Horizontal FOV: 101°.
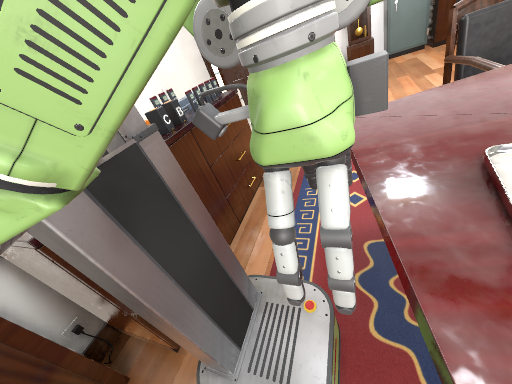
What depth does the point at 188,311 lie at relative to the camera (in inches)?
20.86

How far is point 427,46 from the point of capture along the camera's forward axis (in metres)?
3.959

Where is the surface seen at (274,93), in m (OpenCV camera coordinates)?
(0.010, -0.053, 0.115)

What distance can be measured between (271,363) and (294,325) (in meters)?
0.136

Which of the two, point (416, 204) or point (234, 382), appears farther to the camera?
point (234, 382)

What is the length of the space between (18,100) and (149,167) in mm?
376

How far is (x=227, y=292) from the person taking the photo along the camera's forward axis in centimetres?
68.1

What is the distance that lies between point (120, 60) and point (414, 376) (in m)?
1.122

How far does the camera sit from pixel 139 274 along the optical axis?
16.63 inches

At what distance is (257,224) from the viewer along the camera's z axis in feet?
5.310

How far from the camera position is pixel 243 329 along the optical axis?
29.56 inches

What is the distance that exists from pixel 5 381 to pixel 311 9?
48.57 inches

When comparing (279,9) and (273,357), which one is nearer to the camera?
(279,9)

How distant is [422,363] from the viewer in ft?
2.453

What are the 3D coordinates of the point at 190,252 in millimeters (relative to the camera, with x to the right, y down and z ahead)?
(-170, 157, 549)

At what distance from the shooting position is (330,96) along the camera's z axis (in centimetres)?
11.6

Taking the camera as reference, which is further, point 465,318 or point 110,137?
point 465,318

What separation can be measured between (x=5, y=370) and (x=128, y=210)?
827 mm

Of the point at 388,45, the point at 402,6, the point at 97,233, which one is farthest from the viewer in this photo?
the point at 388,45

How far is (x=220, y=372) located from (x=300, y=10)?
36.21 inches

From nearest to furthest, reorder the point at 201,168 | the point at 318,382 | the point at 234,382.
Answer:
1. the point at 318,382
2. the point at 234,382
3. the point at 201,168

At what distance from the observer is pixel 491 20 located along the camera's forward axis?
3.480ft

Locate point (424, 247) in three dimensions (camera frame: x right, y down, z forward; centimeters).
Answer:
(24.4, 8.0, 30.6)
